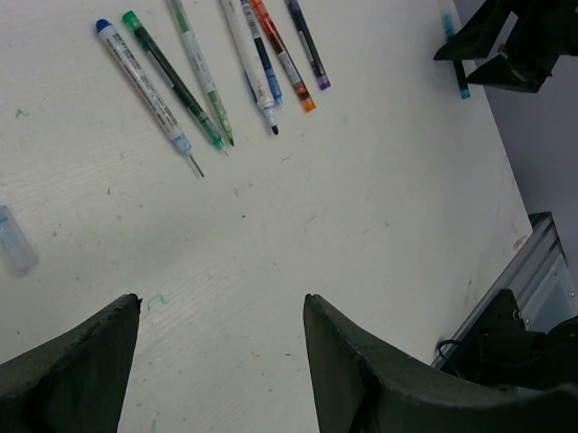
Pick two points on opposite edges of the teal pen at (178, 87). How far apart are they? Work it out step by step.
Real size ≈ 11.5 cm
Edge pixels: (126, 14), (221, 148)
Apparent size = sqrt((221 - 126)^2 + (148 - 14)^2) = 164 px
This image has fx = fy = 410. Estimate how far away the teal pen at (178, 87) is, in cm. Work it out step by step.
Distance from the camera = focal length * real size / apparent size = 410 * 11.5 / 164 = 28.8 cm
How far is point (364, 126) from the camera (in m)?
0.42
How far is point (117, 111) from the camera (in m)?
0.28
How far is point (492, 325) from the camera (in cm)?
50.2
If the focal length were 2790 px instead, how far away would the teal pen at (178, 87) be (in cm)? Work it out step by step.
Distance from the camera = focal length * real size / apparent size = 2790 * 11.5 / 164 = 195.6 cm
